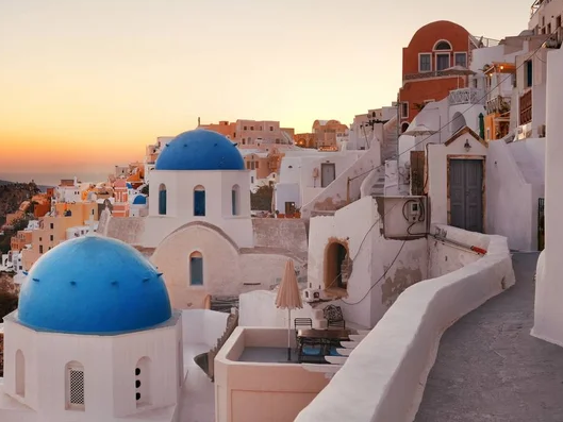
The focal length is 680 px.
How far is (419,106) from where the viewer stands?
28.0 meters

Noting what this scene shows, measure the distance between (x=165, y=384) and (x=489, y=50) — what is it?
21.7 m

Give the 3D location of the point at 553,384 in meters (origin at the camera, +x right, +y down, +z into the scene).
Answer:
(1.52, 0.97, 3.81)

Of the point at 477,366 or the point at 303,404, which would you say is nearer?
the point at 477,366

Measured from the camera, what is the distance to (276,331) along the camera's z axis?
9954 mm

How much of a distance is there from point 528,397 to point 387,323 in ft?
2.85

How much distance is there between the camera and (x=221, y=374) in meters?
8.39

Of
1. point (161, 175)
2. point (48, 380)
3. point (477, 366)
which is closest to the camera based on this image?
point (477, 366)

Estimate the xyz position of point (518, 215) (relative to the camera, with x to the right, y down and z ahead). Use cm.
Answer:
(368, 7, 1057)

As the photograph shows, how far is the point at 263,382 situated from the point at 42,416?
4.23m

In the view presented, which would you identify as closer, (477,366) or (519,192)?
(477,366)

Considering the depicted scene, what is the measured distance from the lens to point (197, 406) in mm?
11236

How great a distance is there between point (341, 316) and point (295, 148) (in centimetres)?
4630

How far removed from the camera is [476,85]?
26.0m

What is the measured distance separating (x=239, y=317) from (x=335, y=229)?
10.9 feet

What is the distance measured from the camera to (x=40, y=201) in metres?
76.4

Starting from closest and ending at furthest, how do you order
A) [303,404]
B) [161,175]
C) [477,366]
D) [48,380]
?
[477,366] → [303,404] → [48,380] → [161,175]

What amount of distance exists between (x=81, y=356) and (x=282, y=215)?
64.7 ft

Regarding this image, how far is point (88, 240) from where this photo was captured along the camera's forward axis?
11.8 meters

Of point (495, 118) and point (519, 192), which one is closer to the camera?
point (519, 192)

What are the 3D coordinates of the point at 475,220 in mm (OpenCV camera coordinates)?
(3177, 157, 11182)

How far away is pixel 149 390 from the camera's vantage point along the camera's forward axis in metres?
10.9

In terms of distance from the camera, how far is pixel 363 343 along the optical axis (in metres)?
3.66
